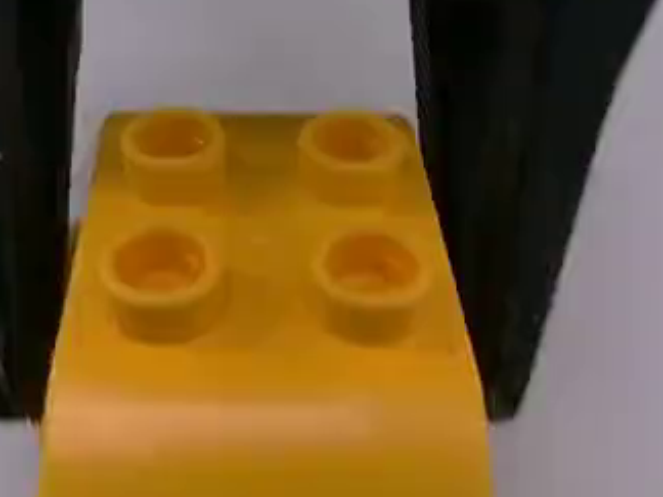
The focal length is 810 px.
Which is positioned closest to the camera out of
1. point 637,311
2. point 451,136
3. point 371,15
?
point 451,136

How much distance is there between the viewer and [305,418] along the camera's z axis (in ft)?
0.206

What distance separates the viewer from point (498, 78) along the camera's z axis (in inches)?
3.46

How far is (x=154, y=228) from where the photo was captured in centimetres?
7.1

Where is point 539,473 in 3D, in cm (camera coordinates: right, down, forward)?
(3.2, 3.5, 12.5)

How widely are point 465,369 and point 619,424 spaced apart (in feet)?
0.253

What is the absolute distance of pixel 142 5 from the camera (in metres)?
0.220

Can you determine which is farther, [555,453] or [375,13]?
[375,13]

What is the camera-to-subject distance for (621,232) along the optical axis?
16.8 centimetres

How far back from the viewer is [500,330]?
3.62 inches

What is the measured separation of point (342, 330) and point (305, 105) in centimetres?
13.0

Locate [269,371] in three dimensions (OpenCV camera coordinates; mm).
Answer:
(-5, 10, 65)

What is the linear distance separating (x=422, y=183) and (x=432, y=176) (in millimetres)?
23

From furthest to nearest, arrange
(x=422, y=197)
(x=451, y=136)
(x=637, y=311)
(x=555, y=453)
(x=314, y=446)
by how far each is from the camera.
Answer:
(x=637, y=311)
(x=555, y=453)
(x=451, y=136)
(x=422, y=197)
(x=314, y=446)

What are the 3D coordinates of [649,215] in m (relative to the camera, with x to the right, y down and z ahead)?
(0.065, -0.007, 0.173)

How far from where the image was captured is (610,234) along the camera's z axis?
0.550 feet

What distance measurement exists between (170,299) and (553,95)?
4.4 centimetres

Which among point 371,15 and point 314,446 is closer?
point 314,446

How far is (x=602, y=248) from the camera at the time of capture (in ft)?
0.539

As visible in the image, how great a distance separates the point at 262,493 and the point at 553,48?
5.1 centimetres

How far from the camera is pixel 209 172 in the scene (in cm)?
7.9

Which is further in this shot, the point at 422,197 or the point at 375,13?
the point at 375,13

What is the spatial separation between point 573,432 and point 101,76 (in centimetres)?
13.3
